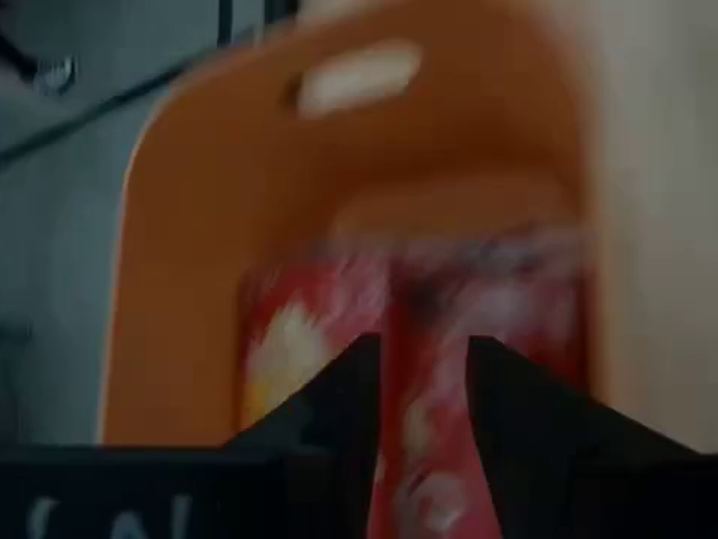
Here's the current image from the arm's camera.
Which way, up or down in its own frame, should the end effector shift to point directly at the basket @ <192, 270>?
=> down
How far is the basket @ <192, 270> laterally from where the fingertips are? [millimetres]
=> left 103
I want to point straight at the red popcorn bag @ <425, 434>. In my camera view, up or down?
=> down
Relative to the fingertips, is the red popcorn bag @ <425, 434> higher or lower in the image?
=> lower
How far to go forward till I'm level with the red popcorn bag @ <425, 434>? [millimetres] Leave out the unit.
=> 44
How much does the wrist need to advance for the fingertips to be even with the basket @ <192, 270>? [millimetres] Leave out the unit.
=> 119
